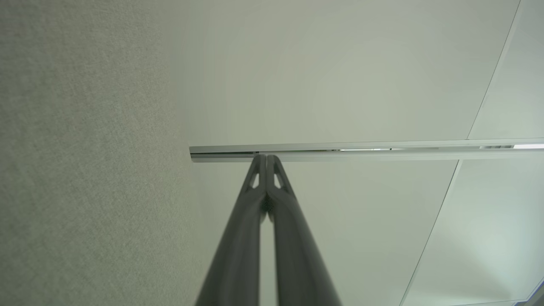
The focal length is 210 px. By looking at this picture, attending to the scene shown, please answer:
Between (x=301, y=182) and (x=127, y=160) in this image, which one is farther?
(x=301, y=182)

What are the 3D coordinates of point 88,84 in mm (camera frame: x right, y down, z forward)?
(-162, -53, 179)

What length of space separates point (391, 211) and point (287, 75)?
0.73m

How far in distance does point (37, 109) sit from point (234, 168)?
2.199 ft

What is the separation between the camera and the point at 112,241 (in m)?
0.20

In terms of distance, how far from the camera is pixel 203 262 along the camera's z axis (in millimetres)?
454

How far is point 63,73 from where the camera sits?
6.12 inches

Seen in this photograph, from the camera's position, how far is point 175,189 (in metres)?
0.34

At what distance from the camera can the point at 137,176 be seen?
242 mm

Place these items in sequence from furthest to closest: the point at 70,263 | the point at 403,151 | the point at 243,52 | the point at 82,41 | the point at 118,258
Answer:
1. the point at 403,151
2. the point at 243,52
3. the point at 118,258
4. the point at 82,41
5. the point at 70,263

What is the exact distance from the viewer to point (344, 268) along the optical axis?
0.95 meters

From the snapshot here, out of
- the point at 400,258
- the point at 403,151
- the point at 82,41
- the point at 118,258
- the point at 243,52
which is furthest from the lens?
the point at 400,258

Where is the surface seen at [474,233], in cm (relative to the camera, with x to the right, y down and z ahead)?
(88.9, 39.4, 88.6)

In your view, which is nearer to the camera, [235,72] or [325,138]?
[235,72]

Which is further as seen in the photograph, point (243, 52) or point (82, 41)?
point (243, 52)

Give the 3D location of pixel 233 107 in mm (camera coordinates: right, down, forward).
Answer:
(-126, -124, 693)

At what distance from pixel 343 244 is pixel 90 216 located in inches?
39.48

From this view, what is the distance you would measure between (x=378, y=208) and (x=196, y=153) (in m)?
0.78

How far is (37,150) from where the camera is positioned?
0.13 m

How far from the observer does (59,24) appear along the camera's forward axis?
153 millimetres

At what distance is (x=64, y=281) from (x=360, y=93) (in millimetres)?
753

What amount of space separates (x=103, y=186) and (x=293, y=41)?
588 mm

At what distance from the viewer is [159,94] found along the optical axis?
31.2cm
